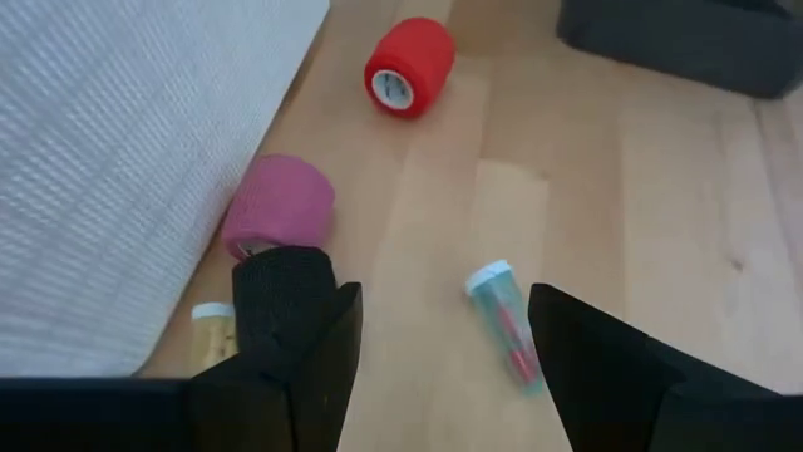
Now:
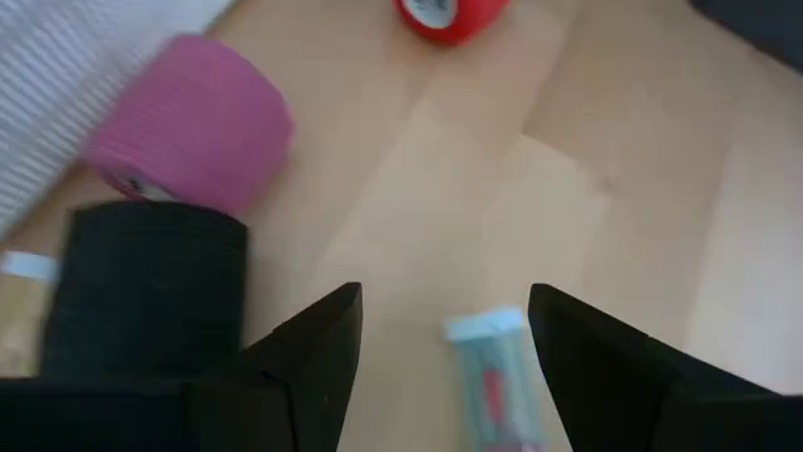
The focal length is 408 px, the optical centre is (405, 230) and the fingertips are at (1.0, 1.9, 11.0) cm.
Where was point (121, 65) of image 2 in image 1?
[221, 182]
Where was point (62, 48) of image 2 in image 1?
[198, 182]
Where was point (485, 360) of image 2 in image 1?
[494, 294]
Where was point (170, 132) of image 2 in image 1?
[267, 211]
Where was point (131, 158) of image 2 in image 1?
[249, 232]
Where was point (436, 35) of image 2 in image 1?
[405, 113]
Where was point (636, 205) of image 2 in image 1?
[566, 183]
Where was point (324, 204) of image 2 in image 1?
[366, 234]
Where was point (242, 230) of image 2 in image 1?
[326, 255]
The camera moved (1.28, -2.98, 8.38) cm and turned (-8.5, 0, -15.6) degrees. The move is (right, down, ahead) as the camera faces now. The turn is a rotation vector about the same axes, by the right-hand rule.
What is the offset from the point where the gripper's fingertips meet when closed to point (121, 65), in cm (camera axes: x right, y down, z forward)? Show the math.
Match in image 1: (221, 182)
Lens distortion: small
Corrected for the turn = (221, 182) rotated by (8.5, 0, 15.6) degrees = (243, 69)
Shift in x = 243 - 121 = 122 px
Pixels from centre = 243 - 405 = -162 px
Depth = (focal length · move right - pixels from centre · move ahead) / shift = (408 · 1.28 - (-162) · 8.38) / 122 = (522.24 - (-1357.56)) / 122 = 1879.8 / 122 = 15.4 cm
Right of the camera ≈ -10.9 cm
Down from the camera ≈ -6.3 cm
From the fingertips = (right, down, depth) - fingertips = (-10.9, -6.3, 15.4) - (1.0, 1.9, 11.0) = (-11.9, -8.2, 4.4) cm
Between the fingers? no
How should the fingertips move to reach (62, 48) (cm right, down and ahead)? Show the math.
Match in image 1: (198, 182)
Lens distortion: small
Corrected for the turn = (198, 182) rotated by (8.5, 0, 15.6) degrees = (220, 63)
Shift in x = 220 - 62 = 158 px
Pixels from centre = 220 - 405 = -185 px
Depth = (focal length · move right - pixels from centre · move ahead) / shift = (408 · 1.28 - (-185) · 8.38) / 158 = (522.24 - (-1550.3)) / 158 = 2072.54 / 158 = 13.1 cm
Right of the camera ≈ -11.2 cm
Down from the camera ≈ -5.9 cm
From the fingertips = (right, down, depth) - fingertips = (-11.2, -5.9, 13.1) - (1.0, 1.9, 11.0) = (-12.2, -7.8, 2.1) cm
Between the fingers? no
